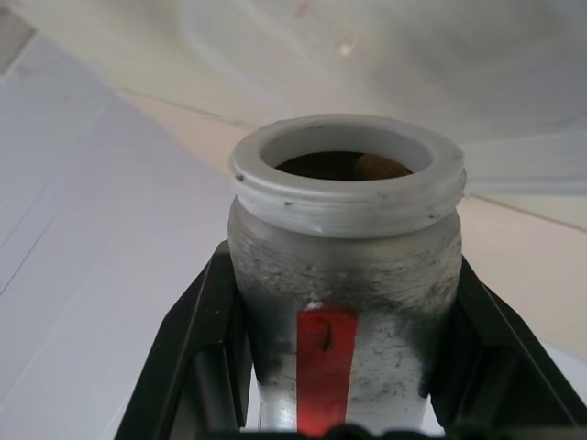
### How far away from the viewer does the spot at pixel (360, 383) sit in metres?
0.07 meters

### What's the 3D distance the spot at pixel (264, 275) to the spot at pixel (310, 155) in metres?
0.03 meters

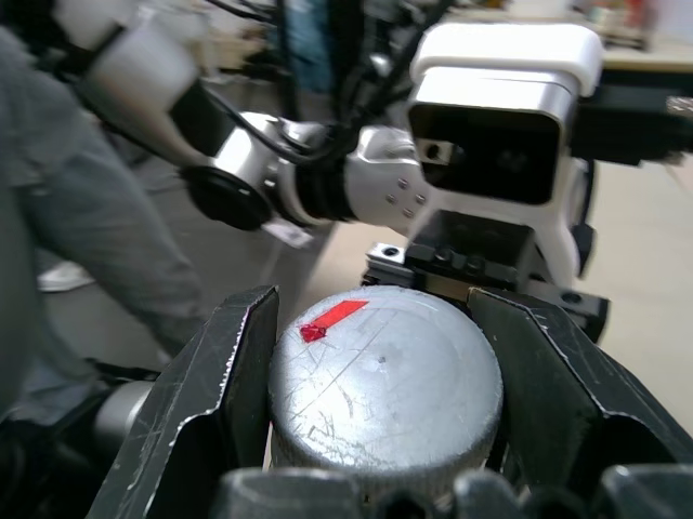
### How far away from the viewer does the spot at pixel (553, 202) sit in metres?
0.13 meters

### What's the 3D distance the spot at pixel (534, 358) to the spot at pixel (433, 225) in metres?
0.08 meters

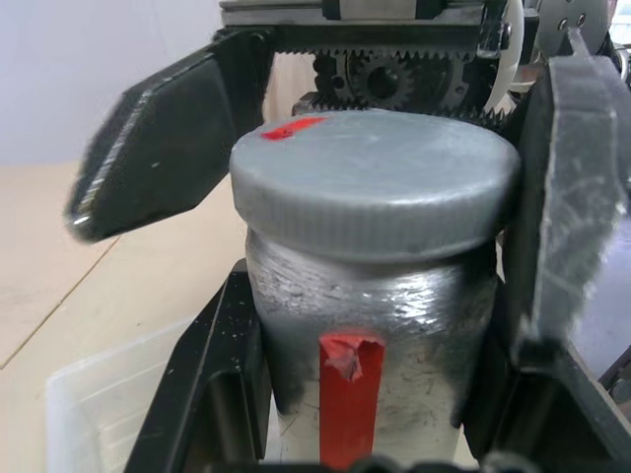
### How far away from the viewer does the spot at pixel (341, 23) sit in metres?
0.10 meters

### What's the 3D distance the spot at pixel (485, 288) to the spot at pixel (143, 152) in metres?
0.06 meters

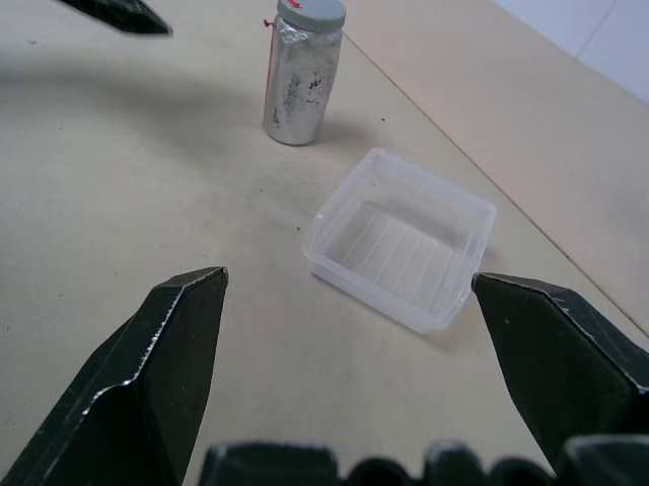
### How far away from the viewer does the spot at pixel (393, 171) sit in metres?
0.30 meters

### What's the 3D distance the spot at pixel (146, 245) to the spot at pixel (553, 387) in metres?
0.23 meters

